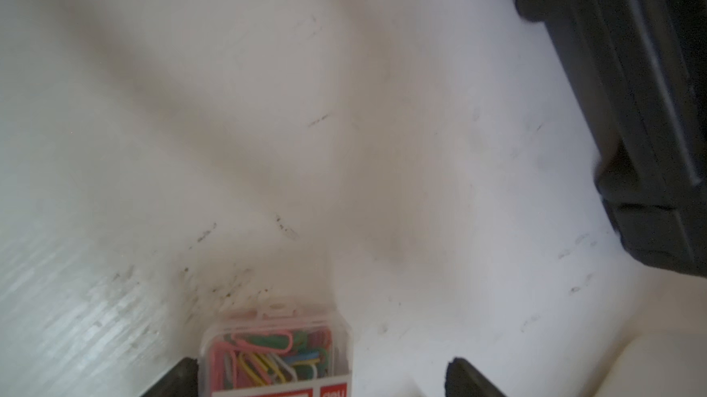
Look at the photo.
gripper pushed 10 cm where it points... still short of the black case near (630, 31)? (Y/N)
N
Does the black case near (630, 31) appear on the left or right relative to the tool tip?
To line up with the black case near (630, 31), the gripper must shift right.
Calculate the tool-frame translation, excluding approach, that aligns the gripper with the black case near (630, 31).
In the end effector's frame, pointing the fingers straight at the black case near (630, 31) calls for a shift of 12.5 cm right and 10.3 cm up.
